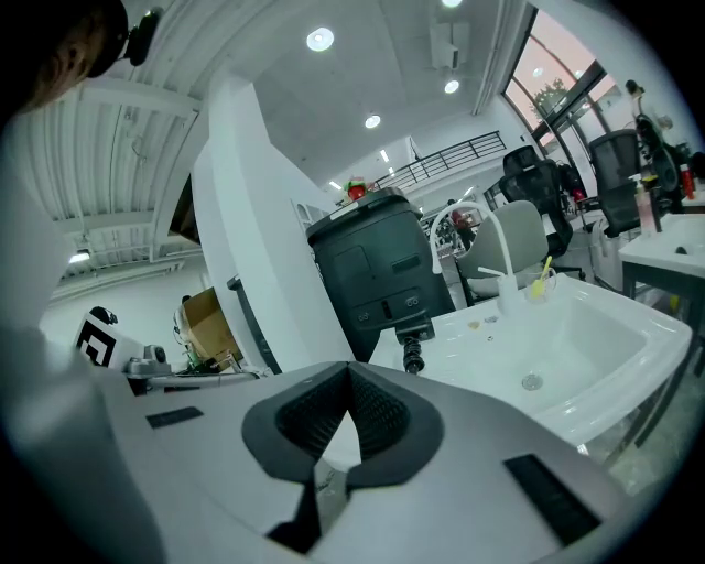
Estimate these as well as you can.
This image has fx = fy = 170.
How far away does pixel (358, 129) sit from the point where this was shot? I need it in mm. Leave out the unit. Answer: 4393
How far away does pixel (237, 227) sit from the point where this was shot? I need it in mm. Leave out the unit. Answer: 563
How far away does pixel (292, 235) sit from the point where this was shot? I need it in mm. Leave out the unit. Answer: 674
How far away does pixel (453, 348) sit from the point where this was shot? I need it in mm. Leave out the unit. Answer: 412
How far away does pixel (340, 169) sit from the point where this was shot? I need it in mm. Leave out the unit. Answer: 5867
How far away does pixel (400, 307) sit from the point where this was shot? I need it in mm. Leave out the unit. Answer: 714
